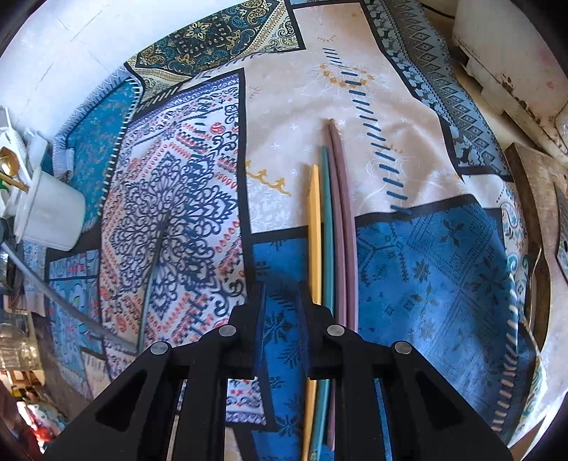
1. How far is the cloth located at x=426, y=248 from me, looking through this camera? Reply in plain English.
In camera coordinates, the cloth located at x=426, y=248 has a depth of 11.8 centimetres.
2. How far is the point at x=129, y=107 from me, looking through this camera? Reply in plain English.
In camera coordinates, the point at x=129, y=107 has a depth of 24.2 centimetres.
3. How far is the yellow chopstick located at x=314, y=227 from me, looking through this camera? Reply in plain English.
In camera coordinates, the yellow chopstick located at x=314, y=227 has a depth of 13.4 centimetres.
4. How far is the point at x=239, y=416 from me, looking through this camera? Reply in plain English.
In camera coordinates, the point at x=239, y=416 has a depth of 11.1 centimetres.
